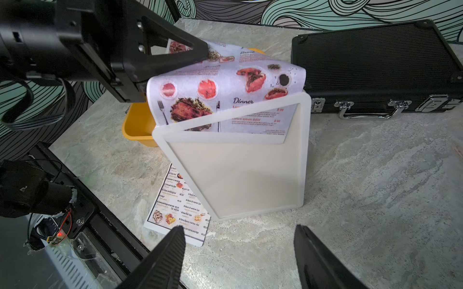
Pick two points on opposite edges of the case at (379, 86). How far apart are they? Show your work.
True span: about 22.0 cm
Endpoints: (372, 26), (383, 119)
Span in the image = sqrt((383 - 372)^2 + (119 - 26)^2) = 94 px
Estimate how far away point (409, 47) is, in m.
0.342
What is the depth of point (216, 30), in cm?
63.8
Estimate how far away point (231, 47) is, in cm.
18.4
